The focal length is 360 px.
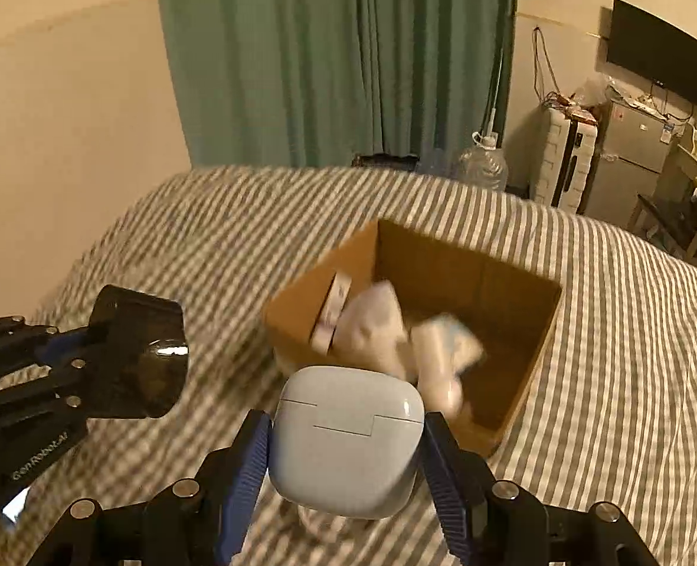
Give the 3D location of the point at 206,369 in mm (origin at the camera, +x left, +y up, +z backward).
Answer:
(174, -102, -413)

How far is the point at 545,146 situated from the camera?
5.343 ft

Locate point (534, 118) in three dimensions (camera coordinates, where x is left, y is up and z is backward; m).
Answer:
(-1.138, 1.048, -1.886)

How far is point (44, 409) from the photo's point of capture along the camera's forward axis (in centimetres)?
10.0

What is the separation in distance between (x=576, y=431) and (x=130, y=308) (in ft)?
1.312

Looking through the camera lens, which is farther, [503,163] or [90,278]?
[503,163]

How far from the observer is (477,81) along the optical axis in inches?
76.34

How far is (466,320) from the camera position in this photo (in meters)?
0.406

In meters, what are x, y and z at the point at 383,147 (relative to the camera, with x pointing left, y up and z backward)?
(-0.245, 0.953, -2.418)

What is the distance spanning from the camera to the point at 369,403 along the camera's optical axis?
0.104 metres

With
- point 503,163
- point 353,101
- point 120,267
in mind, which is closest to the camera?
point 120,267

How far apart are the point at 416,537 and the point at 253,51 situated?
147.6 centimetres

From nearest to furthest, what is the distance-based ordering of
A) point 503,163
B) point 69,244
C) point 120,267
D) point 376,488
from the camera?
point 376,488 < point 120,267 < point 69,244 < point 503,163

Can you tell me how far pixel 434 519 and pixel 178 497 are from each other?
27.9cm

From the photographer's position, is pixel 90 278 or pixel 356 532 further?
pixel 90 278

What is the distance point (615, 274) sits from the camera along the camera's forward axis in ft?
1.477

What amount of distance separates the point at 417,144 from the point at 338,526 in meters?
2.424

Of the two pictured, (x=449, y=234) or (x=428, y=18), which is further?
(x=428, y=18)

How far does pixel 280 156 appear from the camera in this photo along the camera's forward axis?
1.521m

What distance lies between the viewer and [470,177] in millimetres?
1674

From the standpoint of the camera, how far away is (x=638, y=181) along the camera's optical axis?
4.816 feet

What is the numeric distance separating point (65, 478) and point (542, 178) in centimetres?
214.3

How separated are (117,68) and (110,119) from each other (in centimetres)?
13.2
